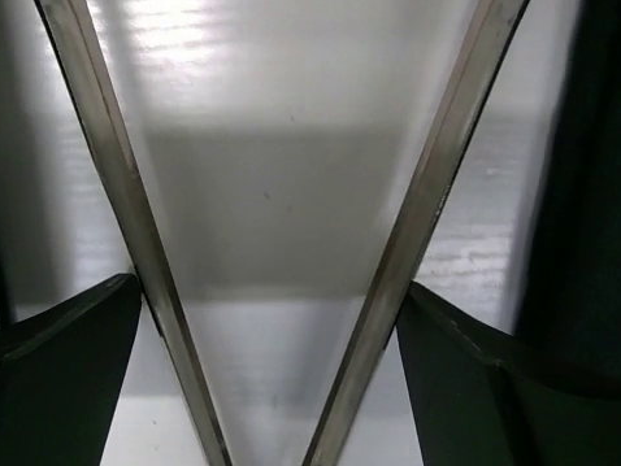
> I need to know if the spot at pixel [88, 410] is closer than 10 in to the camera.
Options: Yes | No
Yes
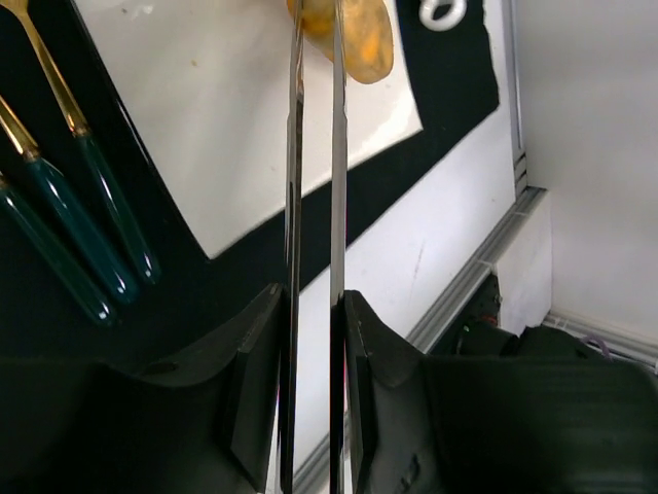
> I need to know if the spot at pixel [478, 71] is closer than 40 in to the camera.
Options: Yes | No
Yes
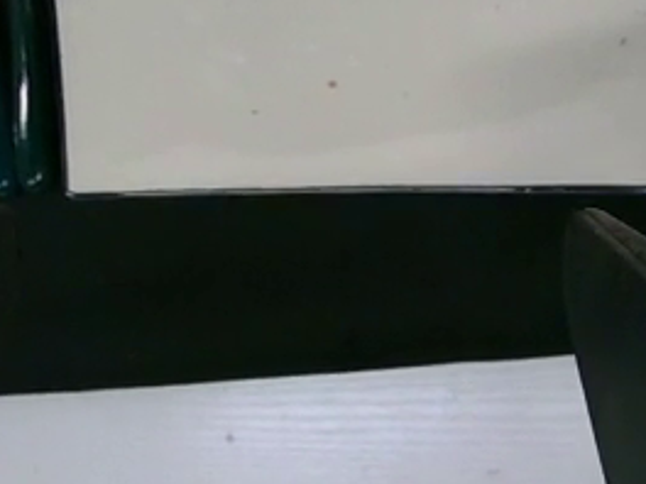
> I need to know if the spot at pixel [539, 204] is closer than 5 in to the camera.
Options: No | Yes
No
